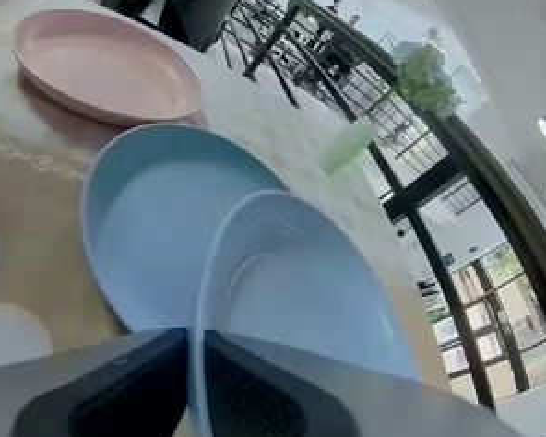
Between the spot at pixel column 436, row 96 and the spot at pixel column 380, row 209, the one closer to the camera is the spot at pixel column 436, row 96.
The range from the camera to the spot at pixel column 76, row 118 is 22 centimetres.
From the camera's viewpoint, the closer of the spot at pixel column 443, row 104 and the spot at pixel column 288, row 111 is the spot at pixel column 443, row 104.
